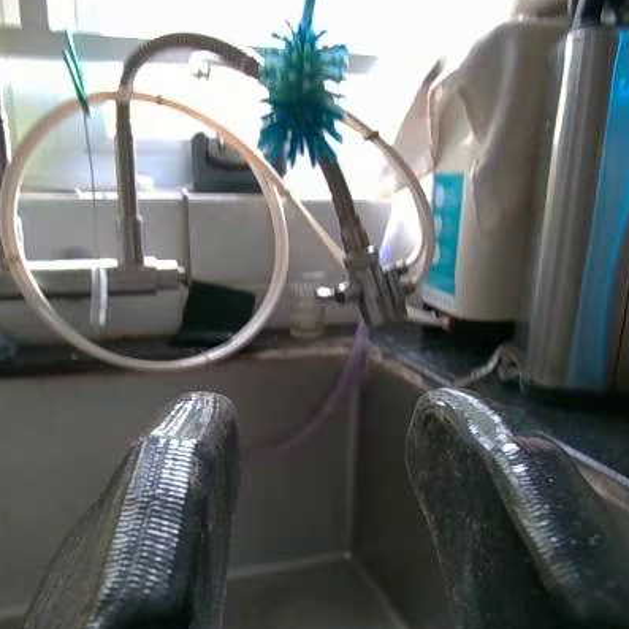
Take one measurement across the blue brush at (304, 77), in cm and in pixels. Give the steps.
True size ≈ 5.0 cm
Opposite edges: (260, 74), (339, 81)
Size in pixels = √((339 − 260)² + (81 − 74)²) = 79 px
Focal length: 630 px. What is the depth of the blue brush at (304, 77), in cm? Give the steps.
Distance from the camera = focal length × true size ÷ size in pixels = 630 × 5.0 ÷ 79 = 39.9 cm
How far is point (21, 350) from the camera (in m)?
0.519
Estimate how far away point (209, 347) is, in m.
0.557
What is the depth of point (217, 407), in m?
0.092
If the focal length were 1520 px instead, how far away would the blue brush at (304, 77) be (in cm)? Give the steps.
Distance from the camera = focal length × true size ÷ size in pixels = 1520 × 5.0 ÷ 79 = 96.2 cm
